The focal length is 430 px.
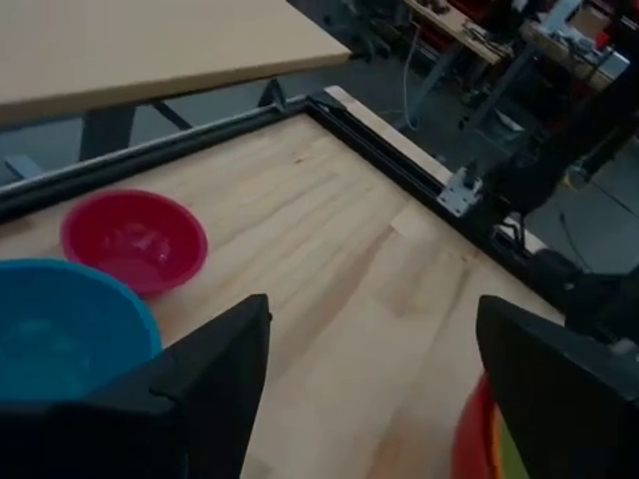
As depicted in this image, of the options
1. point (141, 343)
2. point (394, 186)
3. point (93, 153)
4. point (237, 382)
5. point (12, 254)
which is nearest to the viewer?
point (237, 382)

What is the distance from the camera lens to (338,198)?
2.133 ft

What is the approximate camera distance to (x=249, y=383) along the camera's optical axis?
87 mm

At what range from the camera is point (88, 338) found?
1.082ft

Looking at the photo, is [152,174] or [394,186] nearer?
[152,174]

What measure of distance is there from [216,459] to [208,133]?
0.578m

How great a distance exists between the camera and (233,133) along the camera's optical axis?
2.101 ft

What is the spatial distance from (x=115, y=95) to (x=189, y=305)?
0.992 feet

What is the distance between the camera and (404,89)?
3.600m

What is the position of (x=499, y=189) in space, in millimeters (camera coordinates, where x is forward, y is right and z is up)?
(663, 284, 79)

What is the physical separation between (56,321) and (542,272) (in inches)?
27.26

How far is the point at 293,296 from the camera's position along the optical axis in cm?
48.1

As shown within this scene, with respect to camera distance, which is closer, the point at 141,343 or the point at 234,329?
the point at 234,329

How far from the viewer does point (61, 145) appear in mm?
1659

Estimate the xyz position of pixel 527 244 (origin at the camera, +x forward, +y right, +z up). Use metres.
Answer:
(0.772, 0.384, -0.009)

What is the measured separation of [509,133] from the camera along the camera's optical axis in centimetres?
348.5

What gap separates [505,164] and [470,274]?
18.3 centimetres

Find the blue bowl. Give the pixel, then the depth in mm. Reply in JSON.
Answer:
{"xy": [23, 326], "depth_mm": 318}
